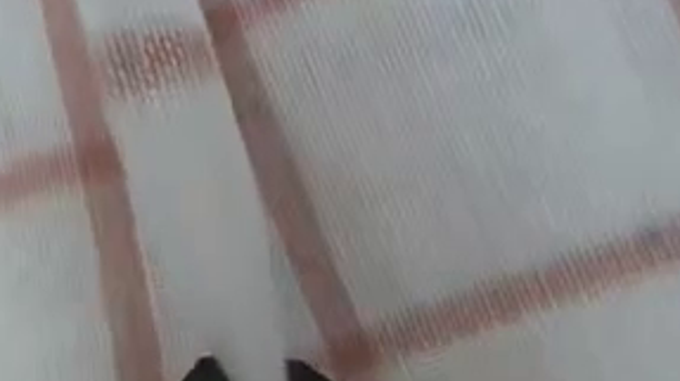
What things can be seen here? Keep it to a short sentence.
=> A white cloth with reddish-brown stripes and two dark tips at the bottom edge, probably the gripper's.
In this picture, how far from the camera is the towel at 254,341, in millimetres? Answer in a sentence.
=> The towel at 254,341 sits 125 mm from the camera.
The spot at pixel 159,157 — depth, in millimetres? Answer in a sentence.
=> Seen from the camera, the spot at pixel 159,157 lies at a depth of 129 mm.
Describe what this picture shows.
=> A slightly blurry close-up of white fabric crossed by reddish-brown stripes in a check pattern, with two small dark tips poking in at the bottom edge.
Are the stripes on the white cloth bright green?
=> No, they are reddish-brown.
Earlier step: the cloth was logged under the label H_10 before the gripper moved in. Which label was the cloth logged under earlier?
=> The cloth was logged under the label H_10.
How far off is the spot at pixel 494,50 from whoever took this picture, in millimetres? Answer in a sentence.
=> The spot at pixel 494,50 lies at roughly 126 mm from the camera.
